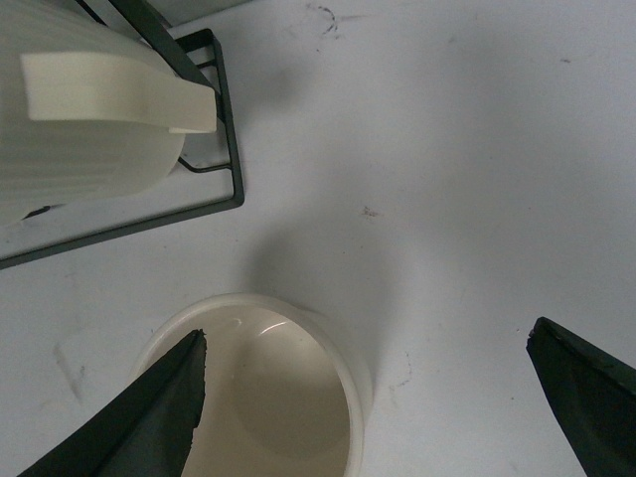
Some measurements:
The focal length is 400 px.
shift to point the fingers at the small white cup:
left 2.5 cm and down 12.6 cm
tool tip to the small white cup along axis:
8.2 cm
